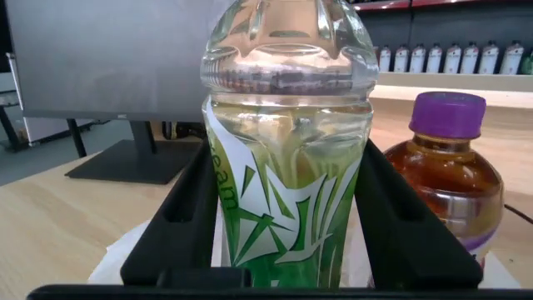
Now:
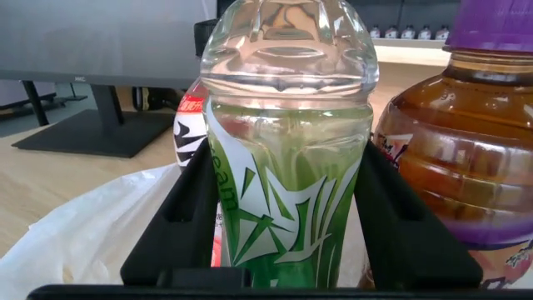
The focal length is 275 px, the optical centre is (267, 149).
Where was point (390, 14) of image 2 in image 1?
[400, 33]
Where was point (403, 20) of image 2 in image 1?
[413, 38]
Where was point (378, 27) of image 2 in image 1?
[388, 46]
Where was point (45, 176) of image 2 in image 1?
[96, 202]
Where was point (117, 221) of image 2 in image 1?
hidden
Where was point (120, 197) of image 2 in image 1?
hidden
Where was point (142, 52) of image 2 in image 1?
[175, 92]
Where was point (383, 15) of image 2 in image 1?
[393, 34]
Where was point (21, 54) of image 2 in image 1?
[73, 96]
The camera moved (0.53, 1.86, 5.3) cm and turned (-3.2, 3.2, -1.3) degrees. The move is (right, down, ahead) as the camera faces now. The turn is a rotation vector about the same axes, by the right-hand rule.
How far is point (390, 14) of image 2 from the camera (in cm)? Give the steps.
Match in image 1: (400, 33)
Lens distortion: small
Corrected for the turn = (400, 33) rotated by (3.2, -3.2, 1.3) degrees = (387, 21)
Parallax in y = 21 - 14 = 7 px, too small to triangulate
Depth by eye ~ 170.7 cm
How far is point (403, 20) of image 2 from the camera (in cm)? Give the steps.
Match in image 1: (413, 38)
Lens distortion: small
Corrected for the turn = (413, 38) rotated by (3.2, -3.2, 1.3) degrees = (400, 26)
Parallax in y = 26 - 20 = 6 px, too small to triangulate
Depth by eye ~ 169.1 cm
